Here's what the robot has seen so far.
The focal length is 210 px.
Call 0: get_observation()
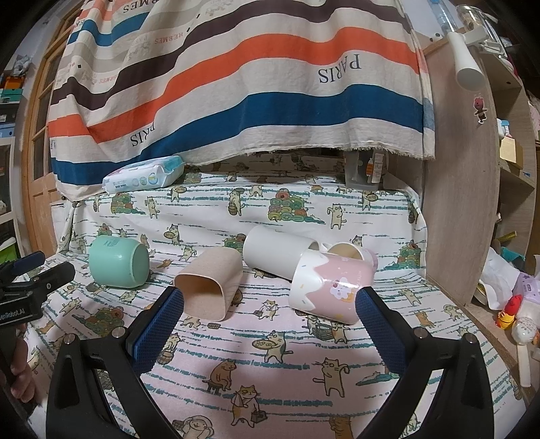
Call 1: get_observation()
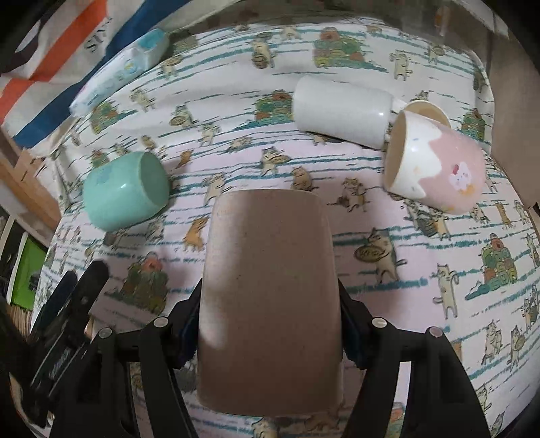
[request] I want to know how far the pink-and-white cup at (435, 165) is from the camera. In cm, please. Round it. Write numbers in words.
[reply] Twelve centimetres.
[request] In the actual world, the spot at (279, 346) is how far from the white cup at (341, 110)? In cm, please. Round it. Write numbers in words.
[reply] Twenty-three centimetres.
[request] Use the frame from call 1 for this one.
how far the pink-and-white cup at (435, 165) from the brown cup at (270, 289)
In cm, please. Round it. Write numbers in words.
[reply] Fifteen centimetres.
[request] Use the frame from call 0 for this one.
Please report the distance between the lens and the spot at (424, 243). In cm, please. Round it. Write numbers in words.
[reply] Thirty-six centimetres.
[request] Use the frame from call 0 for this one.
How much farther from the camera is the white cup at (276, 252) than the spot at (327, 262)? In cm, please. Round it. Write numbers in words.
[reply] Ten centimetres.
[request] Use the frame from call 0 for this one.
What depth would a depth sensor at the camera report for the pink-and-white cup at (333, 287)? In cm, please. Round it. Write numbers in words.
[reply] Twenty-two centimetres.
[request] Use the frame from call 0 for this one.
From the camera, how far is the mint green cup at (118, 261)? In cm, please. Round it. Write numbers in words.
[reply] Twenty-six centimetres.
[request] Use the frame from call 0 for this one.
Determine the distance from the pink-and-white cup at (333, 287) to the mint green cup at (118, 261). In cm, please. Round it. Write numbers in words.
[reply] Thirty-one centimetres.
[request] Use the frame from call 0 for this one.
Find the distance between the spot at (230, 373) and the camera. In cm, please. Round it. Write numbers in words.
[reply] Seventeen centimetres.
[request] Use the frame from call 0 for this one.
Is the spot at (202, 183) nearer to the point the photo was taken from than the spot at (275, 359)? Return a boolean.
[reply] False
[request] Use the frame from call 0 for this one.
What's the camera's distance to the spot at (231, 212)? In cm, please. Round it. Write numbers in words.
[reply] Forty-one centimetres.
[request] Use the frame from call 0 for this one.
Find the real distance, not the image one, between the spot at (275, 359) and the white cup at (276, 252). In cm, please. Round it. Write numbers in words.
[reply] Eighteen centimetres.
